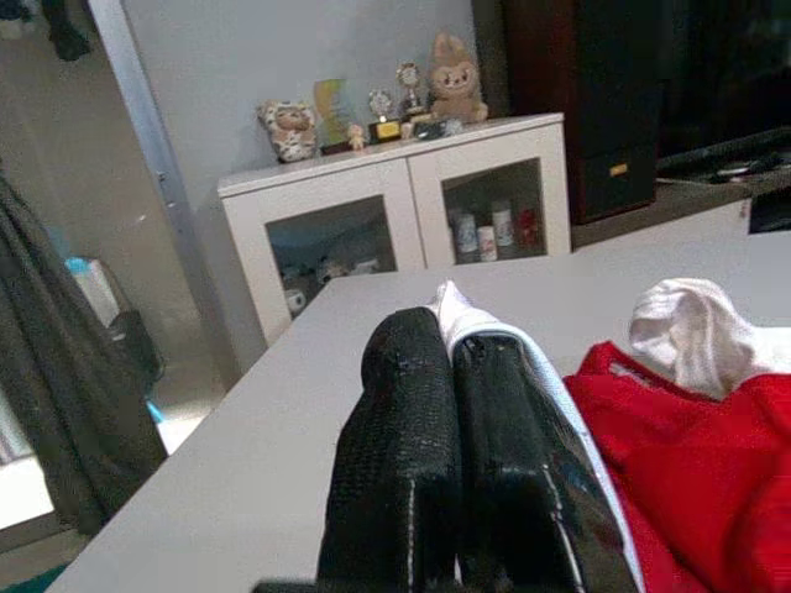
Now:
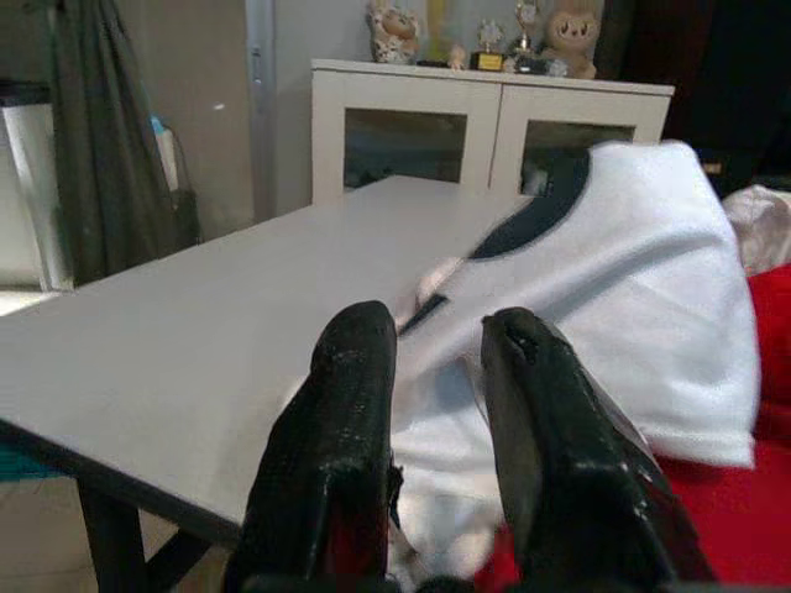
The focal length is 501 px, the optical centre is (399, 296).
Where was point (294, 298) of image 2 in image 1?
[274, 518]
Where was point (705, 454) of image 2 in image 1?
out of view
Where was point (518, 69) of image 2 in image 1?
[417, 136]
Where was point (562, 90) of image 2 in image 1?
[463, 146]
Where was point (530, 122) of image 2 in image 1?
[443, 182]
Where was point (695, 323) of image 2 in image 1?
out of view
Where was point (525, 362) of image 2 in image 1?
on the gripper
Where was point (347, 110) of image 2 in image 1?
[267, 225]
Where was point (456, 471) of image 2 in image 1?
out of view
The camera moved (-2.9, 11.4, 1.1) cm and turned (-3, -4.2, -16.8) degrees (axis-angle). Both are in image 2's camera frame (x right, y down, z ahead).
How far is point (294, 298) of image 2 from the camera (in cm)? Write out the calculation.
In image 1: (274, 518)
Lens distortion: small
With the camera's turn undone = (274, 518) rotated by (3, 4.2, 16.8) degrees = (261, 446)
Parallax in y = 446 - 298 = 148 px
Pixels from centre = 446 - 296 = 150 px
Depth = (focal length * move down - pixels from centre * move ahead) / parallax = (501 * 11.4 - 150 * 1.1) / 148 = (5711.4 - 165) / 148 = 5546.4 / 148 = 37.5 cm
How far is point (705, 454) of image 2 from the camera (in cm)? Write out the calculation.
In image 1: out of view, so can't triangulate
Depth by eye ≈ 15.0 cm
